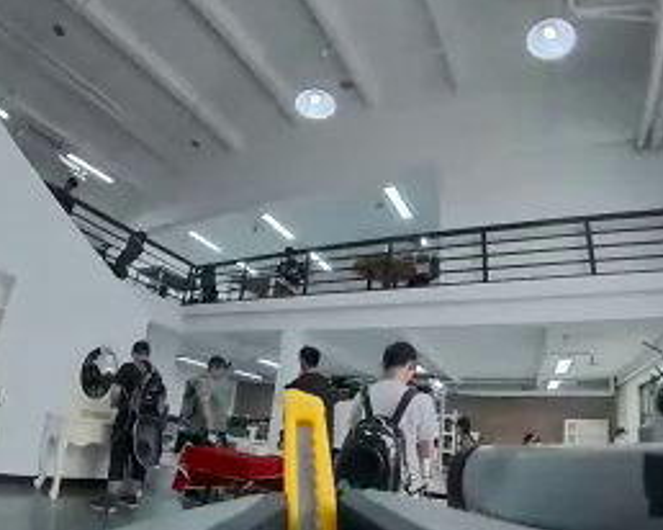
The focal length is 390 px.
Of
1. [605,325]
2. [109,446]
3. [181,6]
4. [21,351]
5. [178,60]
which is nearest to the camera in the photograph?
[21,351]

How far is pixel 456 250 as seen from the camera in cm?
487.6

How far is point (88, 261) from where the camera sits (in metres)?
3.536

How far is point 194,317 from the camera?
608.8 cm

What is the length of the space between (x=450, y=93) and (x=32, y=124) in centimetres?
712.9

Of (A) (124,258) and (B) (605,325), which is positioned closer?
(B) (605,325)

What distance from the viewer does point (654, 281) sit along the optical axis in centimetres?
349.1

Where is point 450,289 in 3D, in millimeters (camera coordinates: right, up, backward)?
(1400, -270, -4444)

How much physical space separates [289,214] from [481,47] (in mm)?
4480

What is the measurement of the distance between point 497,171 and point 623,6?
249.6cm

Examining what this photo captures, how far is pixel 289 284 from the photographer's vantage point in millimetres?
5932

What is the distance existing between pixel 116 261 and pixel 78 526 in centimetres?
422.7

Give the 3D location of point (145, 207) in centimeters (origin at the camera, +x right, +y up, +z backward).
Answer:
(-400.3, 131.6, -787.8)

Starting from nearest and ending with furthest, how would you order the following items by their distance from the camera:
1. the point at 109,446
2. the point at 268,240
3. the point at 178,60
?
the point at 109,446
the point at 178,60
the point at 268,240

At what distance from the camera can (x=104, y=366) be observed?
3.541m

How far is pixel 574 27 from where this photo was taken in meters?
3.939

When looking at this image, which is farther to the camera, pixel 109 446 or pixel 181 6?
pixel 181 6

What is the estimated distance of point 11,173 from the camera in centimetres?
283.4

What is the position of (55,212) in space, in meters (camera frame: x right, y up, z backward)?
(-2.627, 0.561, -3.228)

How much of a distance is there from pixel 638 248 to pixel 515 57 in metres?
2.832

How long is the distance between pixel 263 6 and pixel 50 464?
227.63 inches

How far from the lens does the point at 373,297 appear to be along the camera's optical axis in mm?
4796
